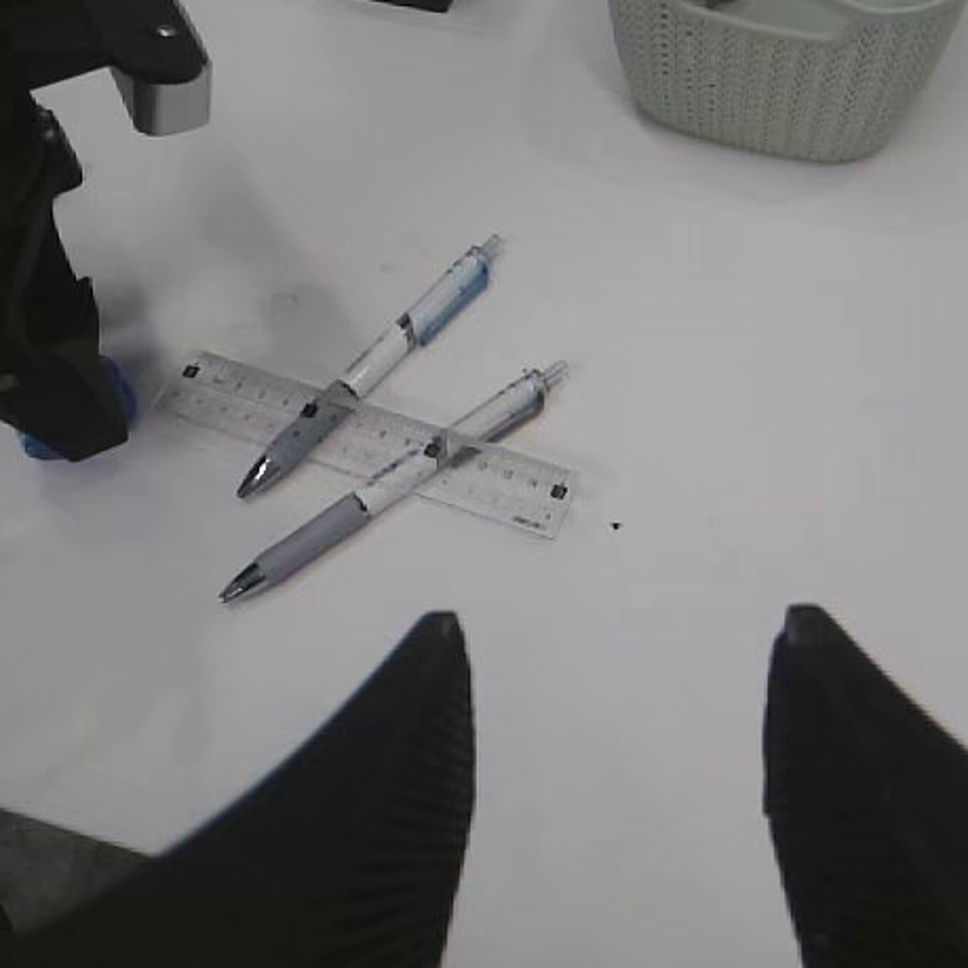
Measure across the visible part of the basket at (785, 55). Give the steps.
True size: about 13.4 cm
Opposite edges: (621, 59), (939, 59)
Size in the image = 939 - 621 = 318 px
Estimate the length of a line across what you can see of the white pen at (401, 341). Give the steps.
True size: about 14.9 cm
Opposite edges: (238, 495), (500, 248)
Size in the image = sqrt((500 - 238)^2 + (495 - 248)^2) = 360 px
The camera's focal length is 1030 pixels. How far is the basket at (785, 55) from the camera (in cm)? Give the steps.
Depth = focal length * true size / size in the image = 1030 * 13.4 / 318 = 43.4 cm
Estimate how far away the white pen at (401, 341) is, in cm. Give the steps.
Depth = focal length * true size / size in the image = 1030 * 14.9 / 360 = 42.6 cm
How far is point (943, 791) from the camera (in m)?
0.080
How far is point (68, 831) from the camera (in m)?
0.325
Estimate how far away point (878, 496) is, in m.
0.383
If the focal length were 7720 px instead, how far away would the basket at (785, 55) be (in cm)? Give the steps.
Depth = focal length * true size / size in the image = 7720 * 13.4 / 318 = 325.3 cm
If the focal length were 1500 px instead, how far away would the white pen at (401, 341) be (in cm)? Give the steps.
Depth = focal length * true size / size in the image = 1500 * 14.9 / 360 = 62.1 cm
